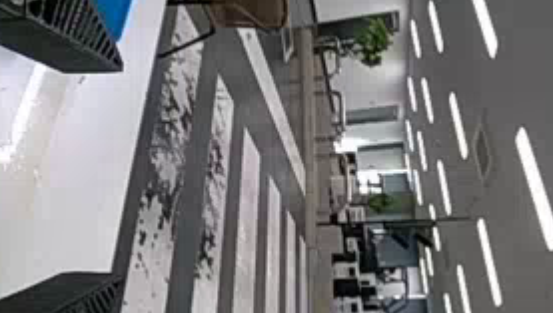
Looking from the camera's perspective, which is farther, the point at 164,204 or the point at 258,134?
the point at 258,134

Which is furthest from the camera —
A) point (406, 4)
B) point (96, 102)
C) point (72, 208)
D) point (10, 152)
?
point (406, 4)

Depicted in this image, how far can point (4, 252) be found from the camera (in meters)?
0.40

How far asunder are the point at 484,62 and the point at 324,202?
3206mm

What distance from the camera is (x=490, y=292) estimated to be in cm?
613.8

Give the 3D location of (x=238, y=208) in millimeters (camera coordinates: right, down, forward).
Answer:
(-315, 431, 3577)

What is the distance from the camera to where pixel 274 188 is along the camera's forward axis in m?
4.92

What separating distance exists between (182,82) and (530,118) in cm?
352.4

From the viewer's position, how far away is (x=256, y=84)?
4650 mm

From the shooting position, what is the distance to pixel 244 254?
3566 millimetres

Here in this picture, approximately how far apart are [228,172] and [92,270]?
2.89 m

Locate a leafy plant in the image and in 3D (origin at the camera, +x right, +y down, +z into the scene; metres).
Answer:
[374, 40], at (1.877, -2.225, 8.413)

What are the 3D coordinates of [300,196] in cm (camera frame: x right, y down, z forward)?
(36.2, 61.1, 660.5)

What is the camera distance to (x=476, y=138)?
6.04 meters

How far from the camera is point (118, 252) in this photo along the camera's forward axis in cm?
186.3

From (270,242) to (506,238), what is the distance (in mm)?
3101

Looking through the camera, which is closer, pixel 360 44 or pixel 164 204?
pixel 164 204

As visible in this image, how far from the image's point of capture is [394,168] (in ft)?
29.24
